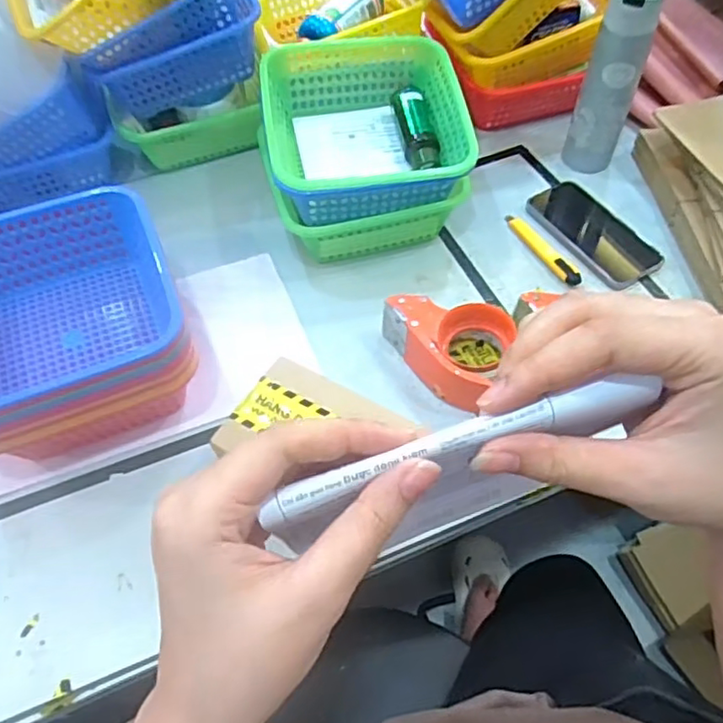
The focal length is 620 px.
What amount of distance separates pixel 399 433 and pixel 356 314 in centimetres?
50.8

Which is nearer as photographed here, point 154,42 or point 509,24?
point 154,42

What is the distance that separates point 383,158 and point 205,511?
64.5 centimetres

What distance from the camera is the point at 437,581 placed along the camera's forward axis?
1.240 meters

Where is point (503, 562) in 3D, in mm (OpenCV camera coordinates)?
(280, 396, 1222)

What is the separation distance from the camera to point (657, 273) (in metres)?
0.729

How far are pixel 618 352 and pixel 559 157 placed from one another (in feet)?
2.400

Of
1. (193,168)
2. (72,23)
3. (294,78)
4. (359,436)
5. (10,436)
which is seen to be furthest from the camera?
(193,168)

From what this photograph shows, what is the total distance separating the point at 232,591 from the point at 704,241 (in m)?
0.708

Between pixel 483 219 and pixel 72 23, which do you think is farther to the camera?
pixel 483 219

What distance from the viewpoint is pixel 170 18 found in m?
0.688

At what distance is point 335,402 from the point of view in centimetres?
52.7

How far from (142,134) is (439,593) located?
38.28 inches

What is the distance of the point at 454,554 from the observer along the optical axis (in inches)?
48.39

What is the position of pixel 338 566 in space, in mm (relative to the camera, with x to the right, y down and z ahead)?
(-7, 66, 198)

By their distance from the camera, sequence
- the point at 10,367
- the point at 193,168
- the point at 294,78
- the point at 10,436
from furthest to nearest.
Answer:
1. the point at 193,168
2. the point at 294,78
3. the point at 10,367
4. the point at 10,436

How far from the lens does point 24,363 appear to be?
59.2cm

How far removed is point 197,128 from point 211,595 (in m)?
0.740

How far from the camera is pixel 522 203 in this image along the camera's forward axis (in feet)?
2.610

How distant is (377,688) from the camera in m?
0.589

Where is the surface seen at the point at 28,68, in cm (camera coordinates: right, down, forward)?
(-36.1, -31.7, 67.2)

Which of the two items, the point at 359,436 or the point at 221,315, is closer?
the point at 359,436

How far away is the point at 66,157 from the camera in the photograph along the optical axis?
30.63 inches
